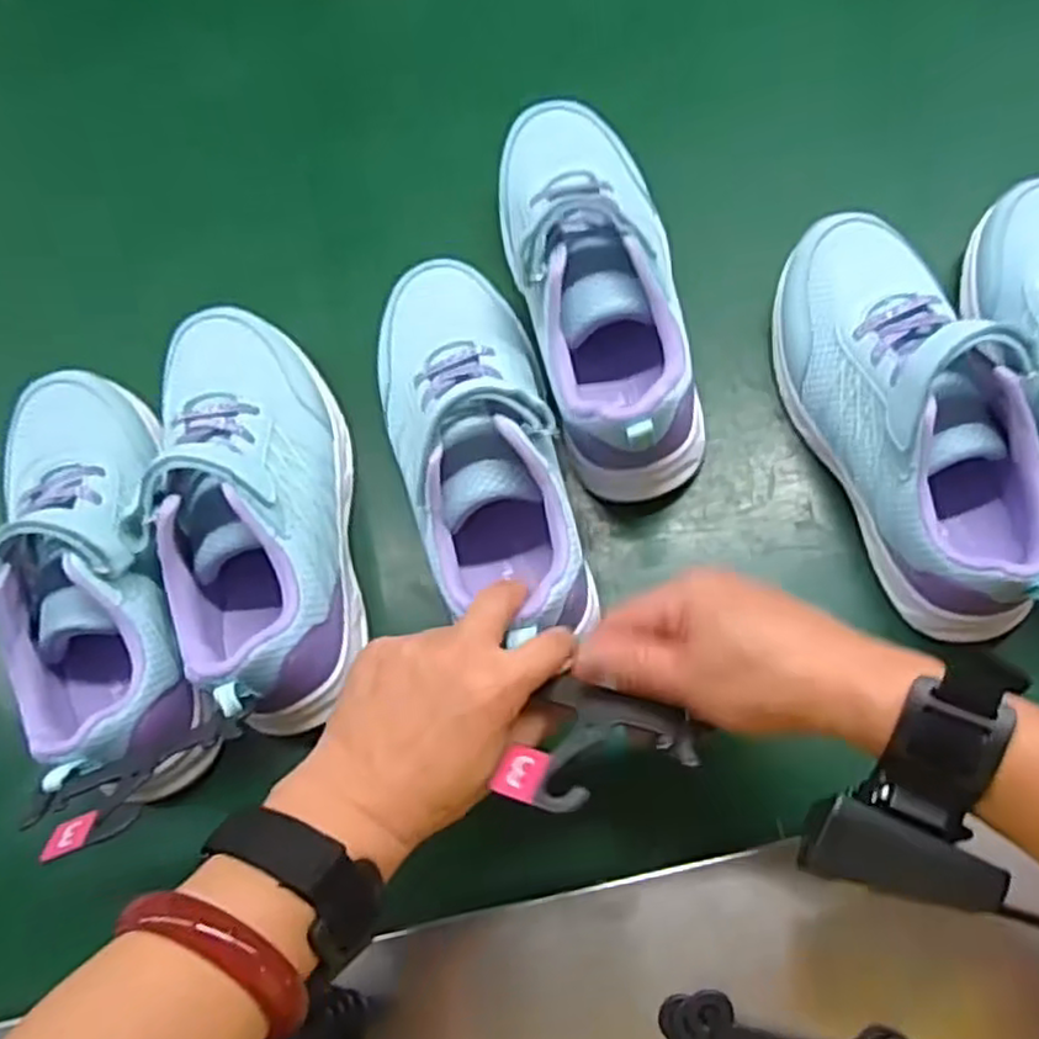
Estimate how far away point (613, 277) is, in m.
0.421
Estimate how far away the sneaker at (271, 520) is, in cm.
44.0
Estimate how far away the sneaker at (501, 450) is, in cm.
43.5
